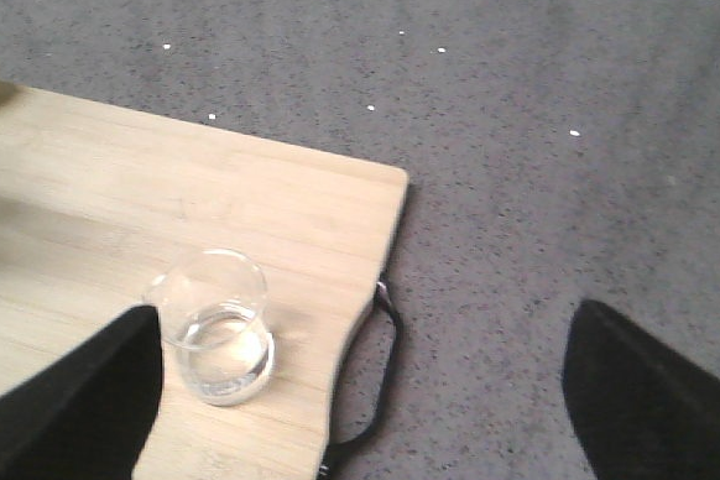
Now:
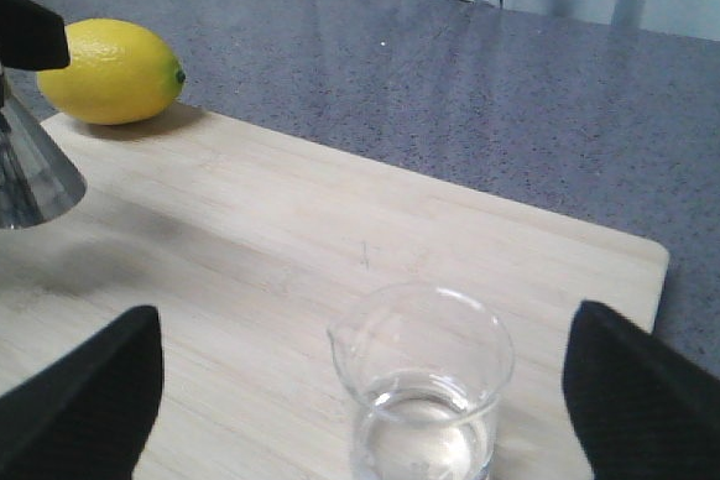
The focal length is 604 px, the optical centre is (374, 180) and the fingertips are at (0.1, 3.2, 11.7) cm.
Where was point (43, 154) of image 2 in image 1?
out of view
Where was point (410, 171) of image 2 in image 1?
[216, 128]
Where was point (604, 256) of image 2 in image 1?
[363, 185]
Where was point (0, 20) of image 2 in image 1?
out of view
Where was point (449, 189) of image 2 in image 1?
[249, 142]
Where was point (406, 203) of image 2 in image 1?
[214, 159]
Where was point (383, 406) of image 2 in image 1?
[194, 335]
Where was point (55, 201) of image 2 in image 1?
out of view
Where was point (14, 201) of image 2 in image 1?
out of view
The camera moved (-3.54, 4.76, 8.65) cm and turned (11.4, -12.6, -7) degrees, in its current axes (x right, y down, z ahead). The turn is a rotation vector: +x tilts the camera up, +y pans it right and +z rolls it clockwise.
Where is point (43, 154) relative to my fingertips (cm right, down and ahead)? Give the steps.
Same point in image 1: out of view, so can't triangulate
Depth ≈ 23.8 cm
Right of the camera = (x - centre x) * depth / focal length = (43 - 374) * 23.8 / 604 = -13.0 cm
Down from the camera = (y - centre y) * depth / focal length = (154 - 180) * 23.8 / 604 = -1.0 cm
From the fingertips = (right, down, depth) - fingertips = (-13.0, -1.0, 23.8) - (0.1, 3.2, 11.7) = (-13.1, -4.2, 12.1) cm
Between the fingers? no
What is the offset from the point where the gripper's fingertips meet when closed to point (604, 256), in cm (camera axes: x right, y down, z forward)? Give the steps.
Same point in image 1: (363, 185)
Lens distortion: small
Corrected for the turn = (363, 185) rotated by (-11.4, 12.6, 7) degrees = (491, 316)
Shift in x = 491 - 604 = -113 px
Pixels from centre = 491 - 374 = 117 px
Depth = (focal length * move right - pixels from centre * move ahead) / shift = (604 * (-3.54) - 117 * 8.65) / (-113) = (-2138.16 - 1012.05) / (-113) = -3150.21 / (-113) = 27.9 cm
Right of the camera = (x - centre x) * depth / focal length = (604 - 374) * 27.9 / 604 = 10.6 cm
Down from the camera = (y - centre y) * depth / focal length = (256 - 180) * 27.9 / 604 = 3.5 cm
From the fingertips = (right, down, depth) - fingertips = (10.6, 3.5, 27.9) - (0.1, 3.2, 11.7) = (10.5, 0.3, 16.2) cm
Between the fingers? no
